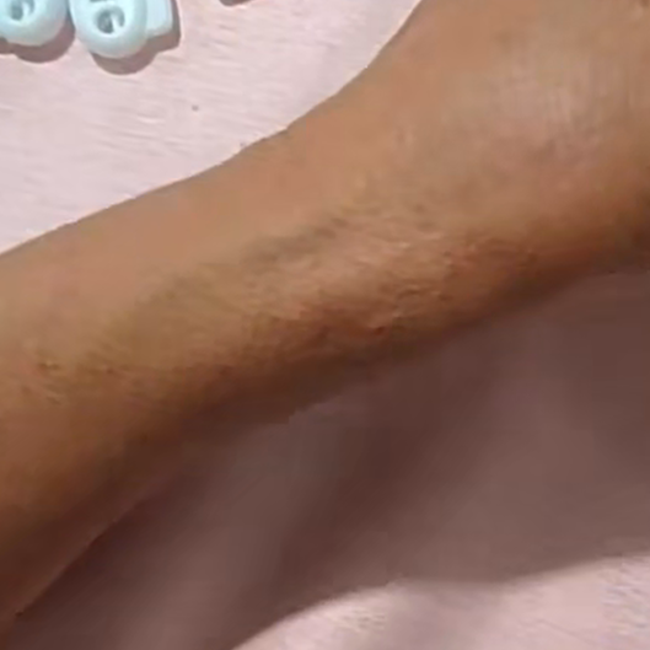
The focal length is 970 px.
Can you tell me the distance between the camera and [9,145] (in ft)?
0.670

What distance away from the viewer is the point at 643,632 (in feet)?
0.586

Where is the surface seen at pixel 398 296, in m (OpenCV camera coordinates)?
(0.009, -0.003, 0.118)

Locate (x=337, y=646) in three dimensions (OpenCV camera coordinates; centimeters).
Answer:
(0.3, 5.9, 18.1)

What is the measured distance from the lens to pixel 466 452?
0.184 m

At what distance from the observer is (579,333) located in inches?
7.18

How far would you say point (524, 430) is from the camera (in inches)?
7.22

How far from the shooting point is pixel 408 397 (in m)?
0.185

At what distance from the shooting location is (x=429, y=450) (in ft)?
0.606

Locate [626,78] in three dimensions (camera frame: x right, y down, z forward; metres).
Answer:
(0.034, -0.028, 0.106)

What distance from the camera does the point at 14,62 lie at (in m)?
0.205

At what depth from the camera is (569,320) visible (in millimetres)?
183

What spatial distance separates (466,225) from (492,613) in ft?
0.319

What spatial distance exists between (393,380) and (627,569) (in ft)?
0.188

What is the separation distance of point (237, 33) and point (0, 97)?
0.049 metres

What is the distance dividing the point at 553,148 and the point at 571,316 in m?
0.080

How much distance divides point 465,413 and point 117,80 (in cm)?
9.7
